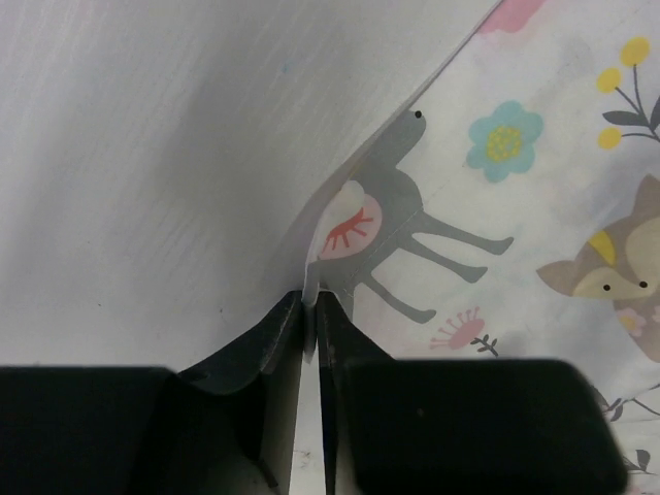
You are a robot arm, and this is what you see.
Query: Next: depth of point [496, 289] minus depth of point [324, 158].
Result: 2.5 centimetres.
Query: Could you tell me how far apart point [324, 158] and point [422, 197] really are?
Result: 3.4 centimetres.
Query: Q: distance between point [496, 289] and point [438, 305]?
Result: 2.1 centimetres.
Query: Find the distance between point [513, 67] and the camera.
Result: 11.5 centimetres.
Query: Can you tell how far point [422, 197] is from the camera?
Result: 12.7 centimetres.
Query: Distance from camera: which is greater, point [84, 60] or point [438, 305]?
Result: Point [438, 305].
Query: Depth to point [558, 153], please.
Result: 12.4 centimetres.
